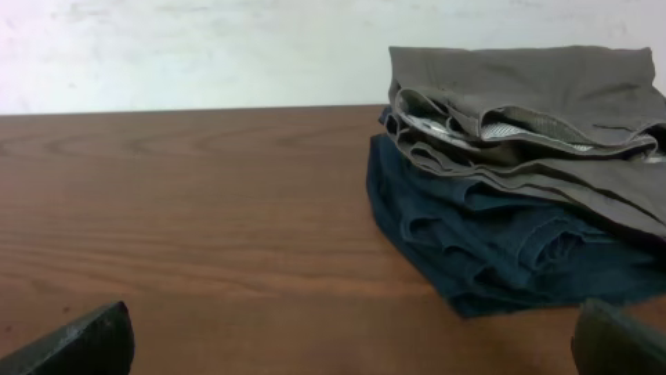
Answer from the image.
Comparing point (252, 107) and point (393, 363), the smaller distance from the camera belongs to point (393, 363).
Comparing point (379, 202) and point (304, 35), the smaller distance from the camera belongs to point (379, 202).
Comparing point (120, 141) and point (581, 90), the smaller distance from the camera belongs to point (581, 90).
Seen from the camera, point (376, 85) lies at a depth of 0.595 m.
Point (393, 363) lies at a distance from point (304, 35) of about 0.426 m.
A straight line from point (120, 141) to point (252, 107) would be 0.176 m long.
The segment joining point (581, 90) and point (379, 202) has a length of 0.211 m.
